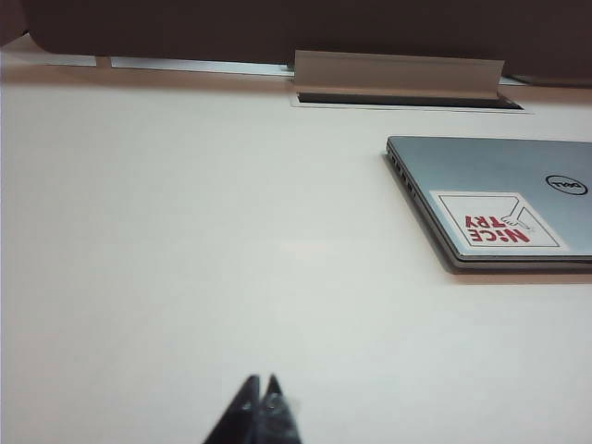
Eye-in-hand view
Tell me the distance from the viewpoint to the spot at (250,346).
10 inches.
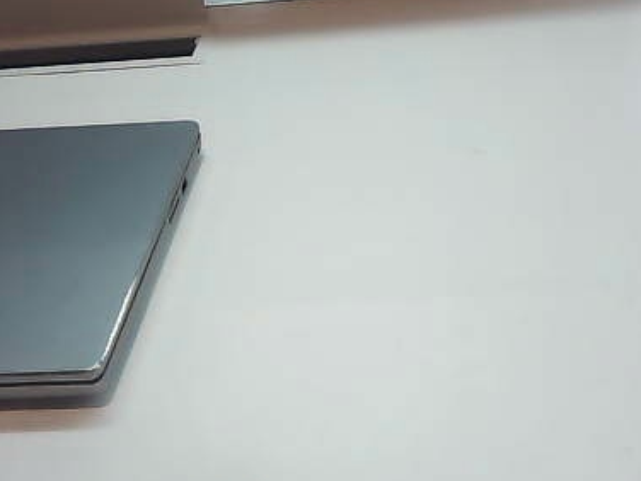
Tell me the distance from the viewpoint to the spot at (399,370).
12 inches.
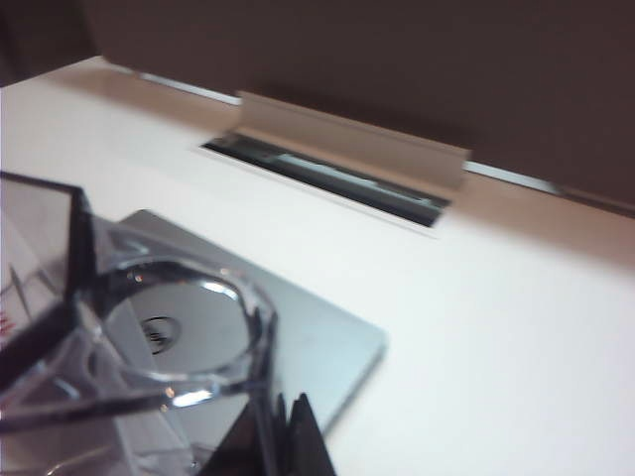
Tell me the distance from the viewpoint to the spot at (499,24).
18 inches.
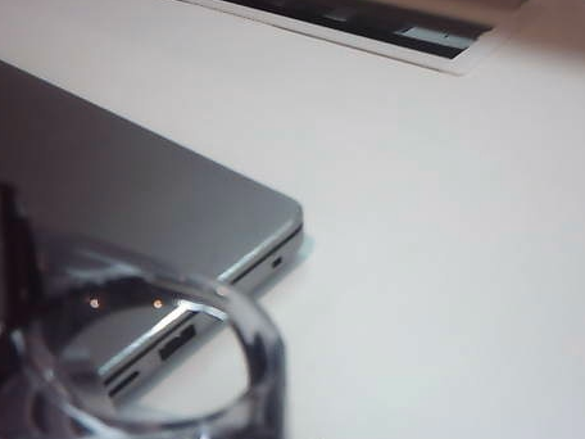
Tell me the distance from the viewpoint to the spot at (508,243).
9 inches.
